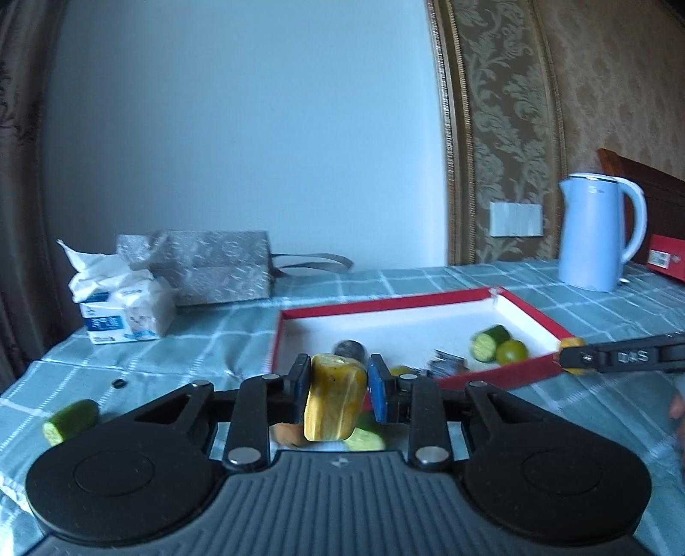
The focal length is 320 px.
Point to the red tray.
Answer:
(510, 372)

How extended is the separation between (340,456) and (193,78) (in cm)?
93.3

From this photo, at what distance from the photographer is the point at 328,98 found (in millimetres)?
707

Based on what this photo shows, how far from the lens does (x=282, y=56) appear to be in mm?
667

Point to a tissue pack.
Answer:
[124,310]

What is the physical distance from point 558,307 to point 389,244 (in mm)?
468

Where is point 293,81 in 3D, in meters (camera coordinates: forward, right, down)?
(0.691, -0.117, -0.518)

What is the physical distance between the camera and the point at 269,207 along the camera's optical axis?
781 mm

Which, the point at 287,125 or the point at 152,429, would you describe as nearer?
the point at 152,429

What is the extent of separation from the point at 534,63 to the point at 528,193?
0.407 meters

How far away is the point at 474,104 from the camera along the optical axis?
65.9 cm

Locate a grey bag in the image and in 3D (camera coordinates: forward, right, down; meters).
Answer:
(214,265), at (0.510, -0.208, -0.032)

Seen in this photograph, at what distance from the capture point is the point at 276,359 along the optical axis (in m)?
0.316

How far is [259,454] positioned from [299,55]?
2.882ft

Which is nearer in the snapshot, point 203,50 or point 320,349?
point 320,349

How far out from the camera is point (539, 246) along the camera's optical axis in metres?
0.772

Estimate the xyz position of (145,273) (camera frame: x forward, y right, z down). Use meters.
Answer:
(0.403, -0.280, -0.016)

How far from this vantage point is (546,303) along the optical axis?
17.45 inches

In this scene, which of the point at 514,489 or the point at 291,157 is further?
the point at 291,157

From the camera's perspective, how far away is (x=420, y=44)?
64.9 cm
